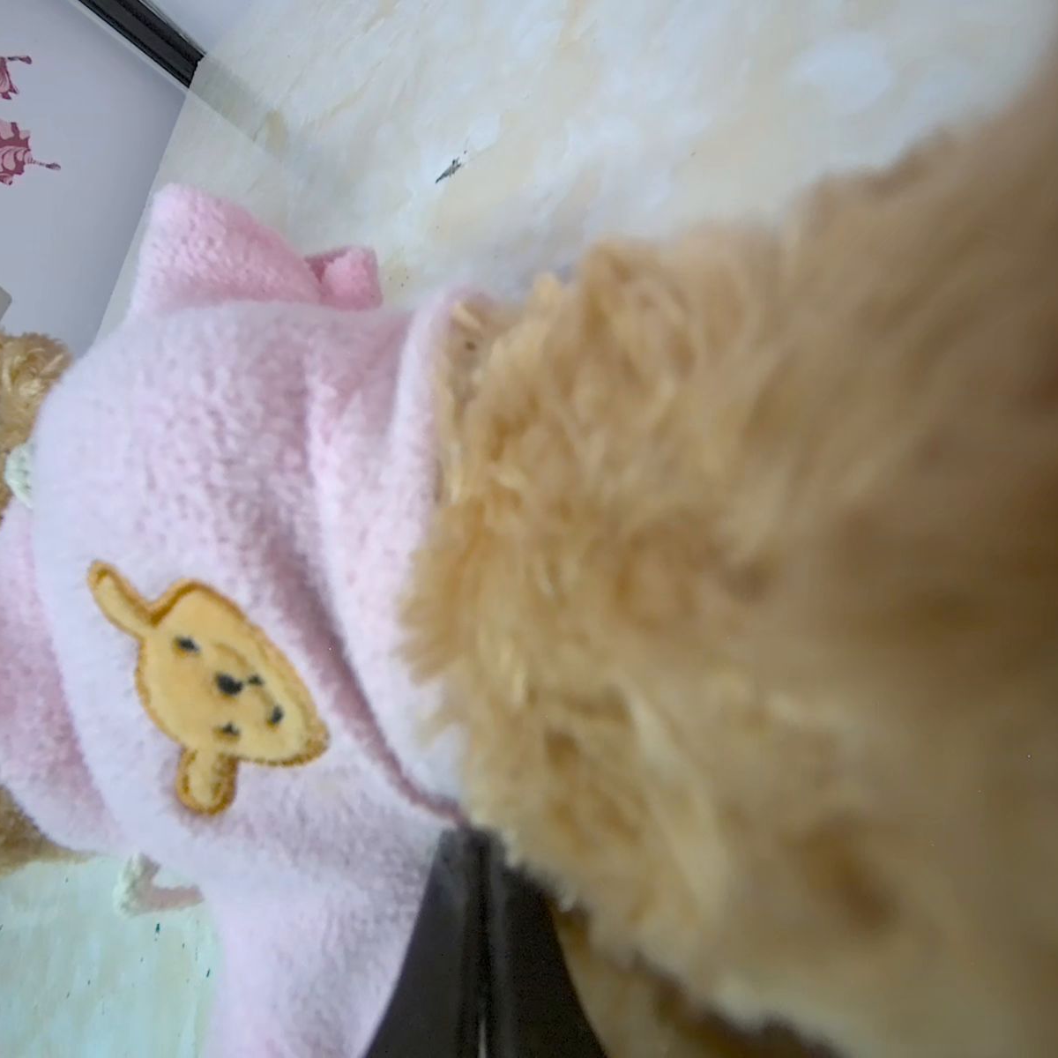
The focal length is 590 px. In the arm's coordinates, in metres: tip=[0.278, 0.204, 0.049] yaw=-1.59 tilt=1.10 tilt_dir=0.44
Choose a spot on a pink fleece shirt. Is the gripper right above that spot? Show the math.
Pink fleece shirt: at (232, 443)
Going straight down, the gripper lands at: (474, 840)
Error right in the image ≈ -0.006 m
Error up in the image ≈ 0.050 m
Image right, in the arm's axes = (cos(yaw), sin(yaw)) = (cos(-1.59), sin(-1.59)) = (-0.019, -1.000)
Image up, in the arm's axes = (-sin(yaw), cos(yaw)) = (1.000, -0.019)
Move = error right · image right + error up · image up = -0.006 · (-0.019, -1.000) + 0.050 · (1.000, -0.019) = (0.050, 0.005) m
Goal = tip + move = (0.278, 0.204) + (0.050, 0.005) = (0.328, 0.209) m
Length of the move = √(0.050² + 0.005²) = 0.050 m
Lined up (within 0.02 m)? 0.050 ≥ 0.02, so no
